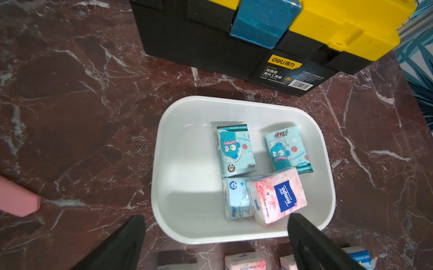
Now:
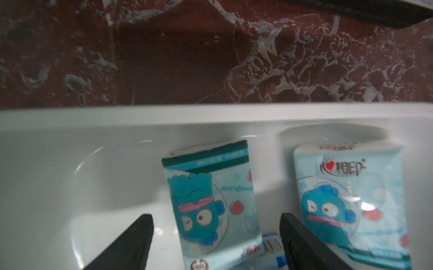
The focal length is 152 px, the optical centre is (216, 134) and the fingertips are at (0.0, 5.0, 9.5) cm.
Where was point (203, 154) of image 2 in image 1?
[232, 125]
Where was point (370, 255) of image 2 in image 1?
[298, 167]
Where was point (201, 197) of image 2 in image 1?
[231, 139]
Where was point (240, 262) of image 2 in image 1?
[247, 170]
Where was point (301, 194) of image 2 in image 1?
[270, 150]
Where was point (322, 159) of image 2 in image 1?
[275, 132]
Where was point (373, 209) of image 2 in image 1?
[293, 146]
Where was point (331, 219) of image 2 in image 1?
[282, 156]
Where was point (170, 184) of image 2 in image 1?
[220, 134]
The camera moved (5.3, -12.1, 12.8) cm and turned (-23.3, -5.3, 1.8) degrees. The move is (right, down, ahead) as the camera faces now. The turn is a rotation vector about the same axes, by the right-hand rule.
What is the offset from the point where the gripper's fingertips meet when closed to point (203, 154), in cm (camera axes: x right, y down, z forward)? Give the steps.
Same point in image 1: (232, 125)
Lens distortion: small
With the camera's turn undone = (232, 125) rotated by (23.3, 5.3, -1.8) degrees = (248, 56)
Shift in y = 56 - 154 = -98 px
Pixels from centre = 56 - 134 = -78 px
Depth = (focal length × move down - pixels from centre × move ahead) / shift = (152 × (-12.1) - (-78) × 12.8) / (-98) = (-1839.2 - (-998.4)) / (-98) = -840.8 / (-98) = 8.6 cm
Right of the camera = (x - centre x) × depth / focal length = (203 - 216) × 8.6 / 152 = -0.7 cm
Down from the camera = (y - centre y) × depth / focal length = (154 - 134) × 8.6 / 152 = 1.1 cm
Offset = (right, down, depth) - fingertips = (-0.7, 1.1, 8.6) - (0.0, 5.0, 9.5) = (-0.7, -3.9, -0.9) cm
If I closed now, would that point be between the fingertips? no
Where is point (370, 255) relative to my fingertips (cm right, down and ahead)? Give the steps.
Same point in image 1: (298, 167)
Lens distortion: small
With the camera's turn undone = (298, 167) rotated by (23.3, 5.3, -1.8) degrees = (317, 101)
Shift in y = 101 - 255 = -154 px
Pixels from centre = 101 - 134 = -33 px
Depth = (focal length × move down - pixels from centre × move ahead) / shift = (152 × (-12.1) - (-33) × 12.8) / (-154) = (-1839.2 - (-422.4)) / (-154) = -1416.8 / (-154) = 9.2 cm
Right of the camera ≈ 9.4 cm
Down from the camera ≈ 7.0 cm
Offset = (right, down, depth) - fingertips = (9.4, 7.0, 9.2) - (0.0, 5.0, 9.5) = (9.4, 2.0, -0.3) cm
If I closed now, would that point be between the fingertips? no
